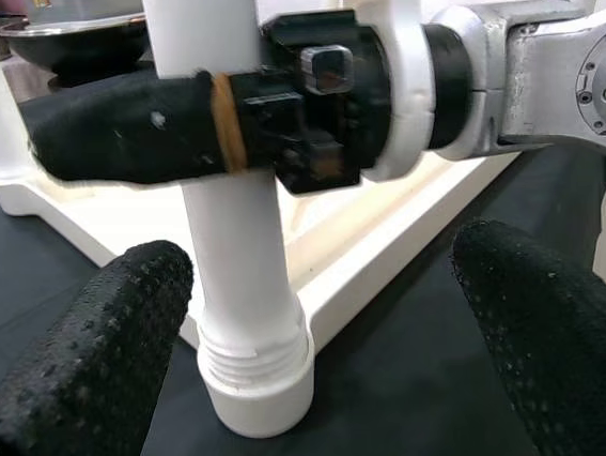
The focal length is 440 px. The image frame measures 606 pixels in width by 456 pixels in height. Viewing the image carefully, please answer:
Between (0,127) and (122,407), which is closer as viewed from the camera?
(122,407)

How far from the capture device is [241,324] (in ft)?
0.566

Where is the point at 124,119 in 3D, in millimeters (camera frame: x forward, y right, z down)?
(114, -48, -29)

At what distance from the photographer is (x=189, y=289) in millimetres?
101

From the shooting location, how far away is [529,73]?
15.9cm

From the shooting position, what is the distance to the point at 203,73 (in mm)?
118

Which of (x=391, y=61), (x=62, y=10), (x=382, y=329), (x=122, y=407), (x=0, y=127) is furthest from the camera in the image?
(x=62, y=10)

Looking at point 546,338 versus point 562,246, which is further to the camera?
point 562,246

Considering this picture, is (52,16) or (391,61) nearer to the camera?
(391,61)

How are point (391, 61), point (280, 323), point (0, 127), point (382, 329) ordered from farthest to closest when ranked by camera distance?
1. point (0, 127)
2. point (382, 329)
3. point (280, 323)
4. point (391, 61)

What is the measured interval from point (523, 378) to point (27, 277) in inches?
12.83

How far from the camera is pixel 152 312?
7.8 centimetres

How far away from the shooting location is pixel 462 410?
20.3 cm

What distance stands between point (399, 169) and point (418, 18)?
0.049 meters

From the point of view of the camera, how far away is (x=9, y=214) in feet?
1.242

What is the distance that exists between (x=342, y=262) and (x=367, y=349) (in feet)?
0.158

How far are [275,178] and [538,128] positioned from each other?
103 mm

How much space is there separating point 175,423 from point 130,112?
152mm

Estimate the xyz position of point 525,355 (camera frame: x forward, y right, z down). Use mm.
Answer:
(77, 39, 23)

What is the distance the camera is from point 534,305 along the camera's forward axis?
2.95 inches

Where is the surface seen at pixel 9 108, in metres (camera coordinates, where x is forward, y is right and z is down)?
(0.339, -0.237, -0.096)

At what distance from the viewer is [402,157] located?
14.6 cm

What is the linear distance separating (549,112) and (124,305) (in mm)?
161
